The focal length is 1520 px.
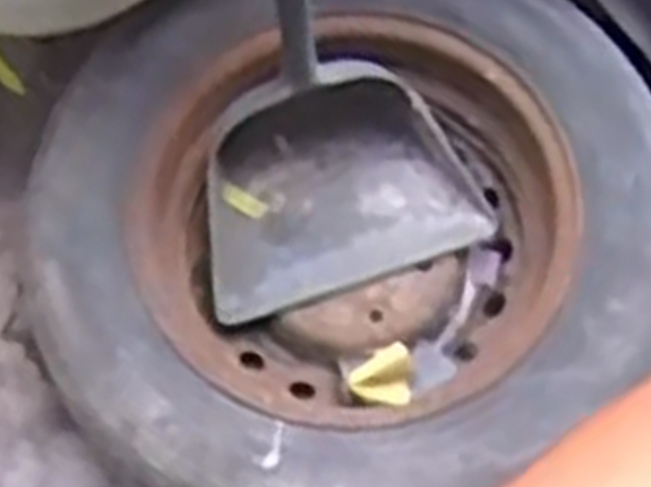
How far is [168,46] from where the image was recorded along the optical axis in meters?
1.348

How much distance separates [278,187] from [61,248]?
0.680 feet

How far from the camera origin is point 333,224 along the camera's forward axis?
142.0 cm

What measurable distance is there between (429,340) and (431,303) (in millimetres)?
38

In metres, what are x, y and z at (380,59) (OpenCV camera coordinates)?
(0.050, -0.167, 1.378)

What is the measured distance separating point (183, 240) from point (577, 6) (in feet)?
1.370

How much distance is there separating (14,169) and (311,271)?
1.083 feet

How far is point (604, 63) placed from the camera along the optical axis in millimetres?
1361

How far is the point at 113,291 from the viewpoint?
137.6 cm

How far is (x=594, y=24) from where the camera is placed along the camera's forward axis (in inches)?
54.30

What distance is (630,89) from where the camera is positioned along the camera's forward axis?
134.6 centimetres

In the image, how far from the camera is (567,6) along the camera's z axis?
1380 millimetres

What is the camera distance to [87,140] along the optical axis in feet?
4.510

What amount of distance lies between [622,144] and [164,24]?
41.6 centimetres

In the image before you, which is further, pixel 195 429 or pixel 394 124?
pixel 394 124

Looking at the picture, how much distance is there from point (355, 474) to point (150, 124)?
0.373 m

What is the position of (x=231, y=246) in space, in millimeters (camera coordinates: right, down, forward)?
(-86, 3, 1391)

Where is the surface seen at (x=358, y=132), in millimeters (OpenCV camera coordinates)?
(32, -106, 1446)

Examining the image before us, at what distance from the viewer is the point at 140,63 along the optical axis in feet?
4.450

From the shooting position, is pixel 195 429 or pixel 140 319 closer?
pixel 195 429

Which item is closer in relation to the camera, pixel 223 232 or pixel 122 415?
pixel 122 415
